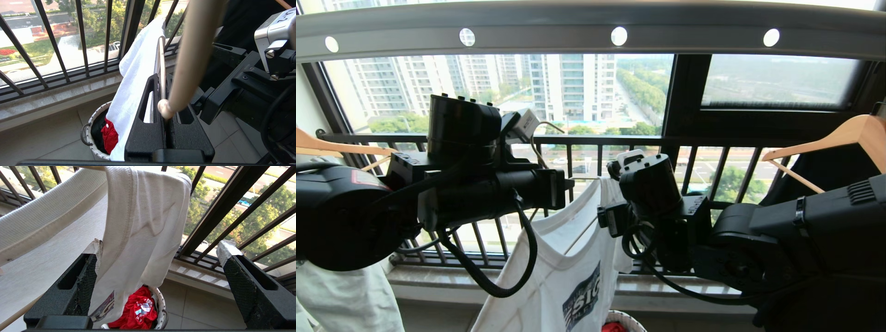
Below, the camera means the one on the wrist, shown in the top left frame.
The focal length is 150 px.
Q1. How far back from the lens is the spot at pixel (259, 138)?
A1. Measured from the camera, the spot at pixel (259, 138) is 1153 mm away.

